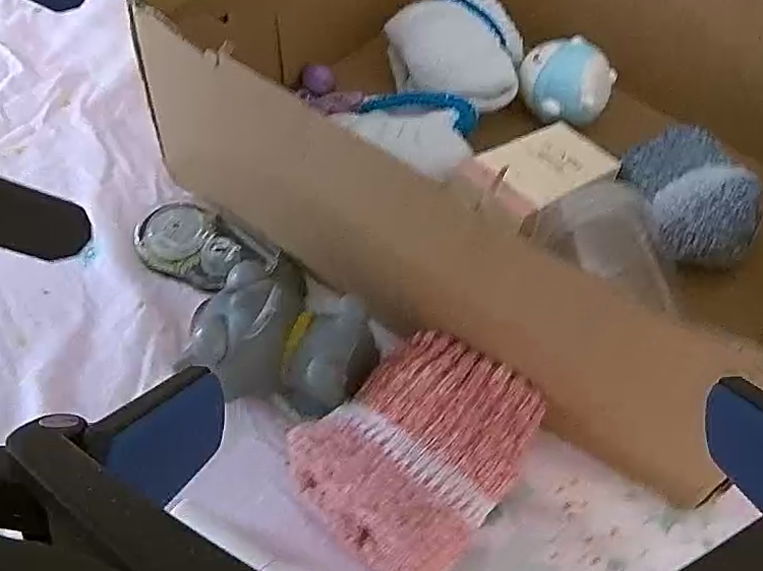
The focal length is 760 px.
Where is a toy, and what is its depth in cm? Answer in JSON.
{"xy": [570, 77], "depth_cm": 37.5}
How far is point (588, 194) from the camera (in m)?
0.31
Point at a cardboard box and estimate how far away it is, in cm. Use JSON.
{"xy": [710, 46], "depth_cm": 38.0}
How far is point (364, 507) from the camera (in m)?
0.23
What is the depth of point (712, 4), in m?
0.37
